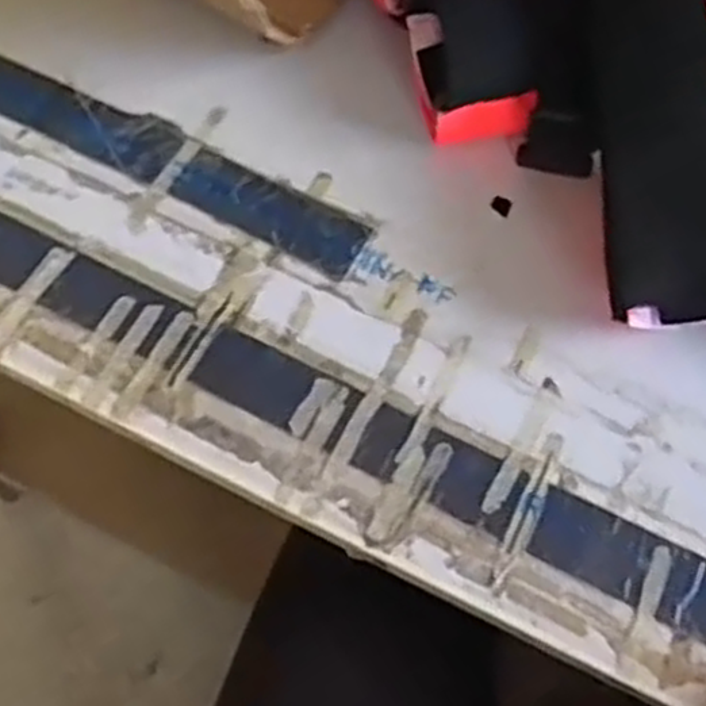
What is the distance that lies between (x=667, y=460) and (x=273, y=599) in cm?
22.8

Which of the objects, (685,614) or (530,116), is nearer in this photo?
(685,614)

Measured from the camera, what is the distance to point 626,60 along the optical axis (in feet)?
1.81

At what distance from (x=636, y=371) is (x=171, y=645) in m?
0.81

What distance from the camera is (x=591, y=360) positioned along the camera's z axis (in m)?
0.55

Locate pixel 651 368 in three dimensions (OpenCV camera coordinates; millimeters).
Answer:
(165, 8, 546)

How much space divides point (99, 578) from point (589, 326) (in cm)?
83.4

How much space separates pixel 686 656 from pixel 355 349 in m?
0.23

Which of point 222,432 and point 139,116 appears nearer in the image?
point 222,432

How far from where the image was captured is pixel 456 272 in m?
0.58

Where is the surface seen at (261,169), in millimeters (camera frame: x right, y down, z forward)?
(-56, -113, 611)

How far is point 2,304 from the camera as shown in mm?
570

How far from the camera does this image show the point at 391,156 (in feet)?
1.99

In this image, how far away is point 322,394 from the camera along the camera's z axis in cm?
54.7

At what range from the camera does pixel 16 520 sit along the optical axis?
1.25 meters

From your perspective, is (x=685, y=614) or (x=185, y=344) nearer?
(x=685, y=614)

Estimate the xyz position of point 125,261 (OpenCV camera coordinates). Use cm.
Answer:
(-13.0, -5.4, 58.1)

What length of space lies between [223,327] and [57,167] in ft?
0.49

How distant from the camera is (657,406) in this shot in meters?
0.54

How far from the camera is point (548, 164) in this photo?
593 mm

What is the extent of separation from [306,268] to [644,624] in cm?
26.1

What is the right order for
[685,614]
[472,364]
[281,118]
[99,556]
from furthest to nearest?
[99,556] > [281,118] > [472,364] > [685,614]

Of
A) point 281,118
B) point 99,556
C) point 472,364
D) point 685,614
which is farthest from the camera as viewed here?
point 99,556
